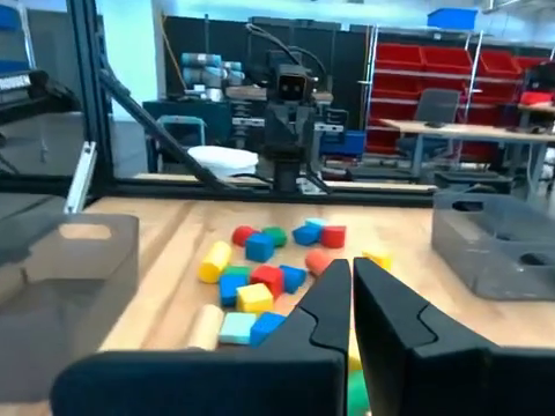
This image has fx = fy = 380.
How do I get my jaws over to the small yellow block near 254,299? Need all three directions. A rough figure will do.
0.07m left, 0.16m down, 0.23m forward
